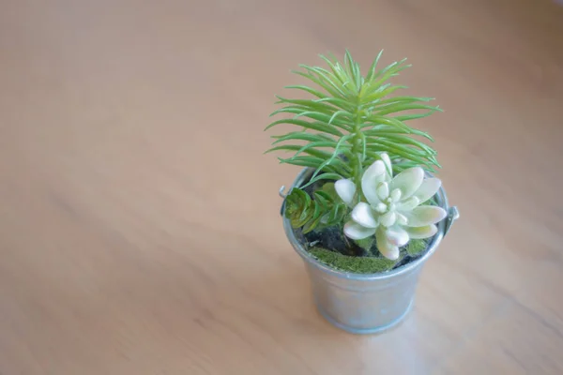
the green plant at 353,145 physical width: 6.9 centimeters
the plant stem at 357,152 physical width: 0.4 centimeters
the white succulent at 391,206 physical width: 4.2 centimeters
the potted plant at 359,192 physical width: 6.7 centimeters
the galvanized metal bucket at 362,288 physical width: 7.9 centimeters
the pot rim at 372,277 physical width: 6.7 centimeters
